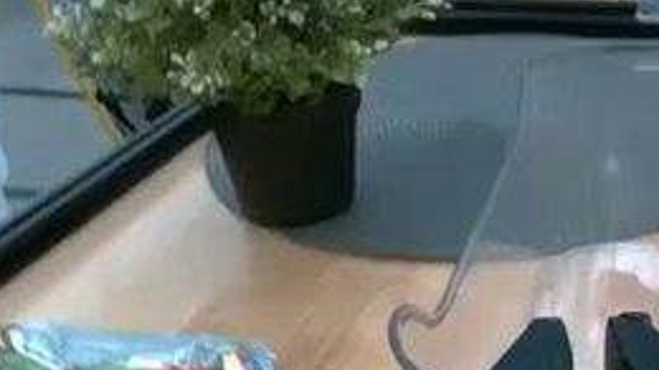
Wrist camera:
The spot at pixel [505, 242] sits 43.9 cm from the camera.
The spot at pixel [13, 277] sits 48.0 cm from the camera.
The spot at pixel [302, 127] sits 43.9 cm from the camera.
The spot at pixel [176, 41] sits 38.6 cm from the camera.
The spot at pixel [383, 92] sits 66.9 cm from the camera.
